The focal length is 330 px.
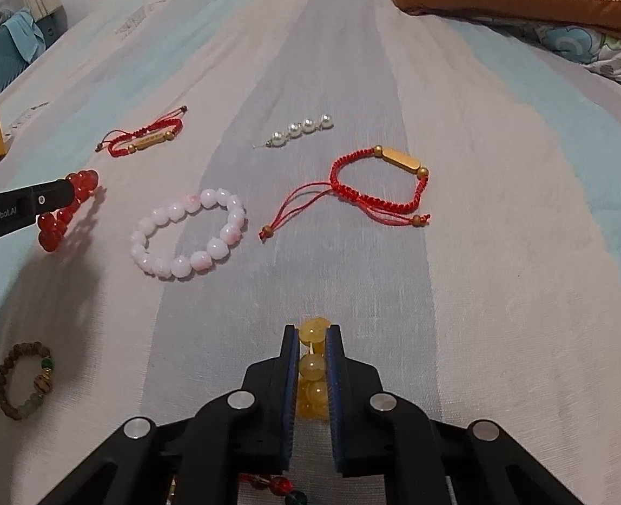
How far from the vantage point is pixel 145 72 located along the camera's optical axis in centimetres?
42.4

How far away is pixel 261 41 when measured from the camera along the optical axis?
17.41 inches

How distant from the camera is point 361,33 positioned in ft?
1.437

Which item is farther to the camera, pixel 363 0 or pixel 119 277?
pixel 363 0

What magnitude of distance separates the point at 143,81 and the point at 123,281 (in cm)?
36.6

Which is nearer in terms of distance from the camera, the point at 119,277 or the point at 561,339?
the point at 561,339

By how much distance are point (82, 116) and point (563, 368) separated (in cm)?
56.6

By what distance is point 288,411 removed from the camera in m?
0.074

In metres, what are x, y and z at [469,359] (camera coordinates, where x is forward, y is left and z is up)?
(0.143, -0.077, -0.052)

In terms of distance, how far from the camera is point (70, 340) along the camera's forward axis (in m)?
0.161

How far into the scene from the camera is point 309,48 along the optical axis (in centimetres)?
40.1

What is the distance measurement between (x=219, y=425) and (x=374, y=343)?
10.2cm

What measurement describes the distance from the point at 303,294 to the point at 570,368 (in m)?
0.152

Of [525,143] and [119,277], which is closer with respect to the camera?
[119,277]

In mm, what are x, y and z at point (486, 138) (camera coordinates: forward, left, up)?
(241, -147, 96)

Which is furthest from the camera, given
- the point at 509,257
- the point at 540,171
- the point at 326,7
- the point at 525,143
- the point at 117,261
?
the point at 326,7

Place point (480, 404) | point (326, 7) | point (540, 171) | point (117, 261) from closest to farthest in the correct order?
point (480, 404) → point (117, 261) → point (540, 171) → point (326, 7)

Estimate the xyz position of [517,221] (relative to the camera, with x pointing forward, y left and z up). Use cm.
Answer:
(18.6, -13.4, 2.1)

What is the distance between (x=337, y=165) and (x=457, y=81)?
0.220 metres

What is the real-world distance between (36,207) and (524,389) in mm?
283

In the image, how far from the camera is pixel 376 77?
1.053 feet

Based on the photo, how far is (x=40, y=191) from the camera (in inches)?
5.82

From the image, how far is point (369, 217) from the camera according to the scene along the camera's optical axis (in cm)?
19.6
